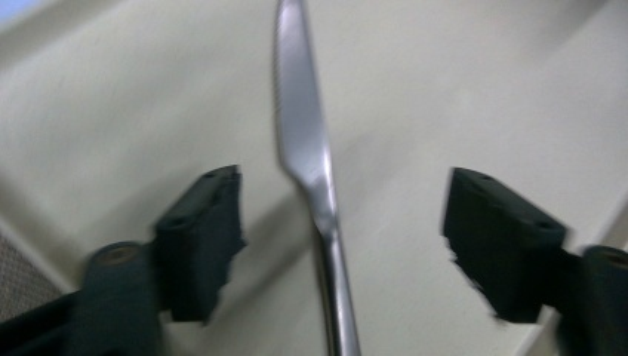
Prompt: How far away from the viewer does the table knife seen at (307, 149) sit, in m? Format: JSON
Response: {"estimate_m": 0.151}

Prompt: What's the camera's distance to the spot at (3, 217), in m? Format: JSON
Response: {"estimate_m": 0.110}

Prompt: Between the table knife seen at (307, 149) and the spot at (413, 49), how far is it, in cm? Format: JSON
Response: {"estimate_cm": 8.1}

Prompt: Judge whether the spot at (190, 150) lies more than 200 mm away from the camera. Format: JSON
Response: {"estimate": false}

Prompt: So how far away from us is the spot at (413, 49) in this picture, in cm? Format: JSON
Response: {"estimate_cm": 17.1}

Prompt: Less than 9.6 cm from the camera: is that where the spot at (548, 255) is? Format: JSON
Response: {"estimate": true}

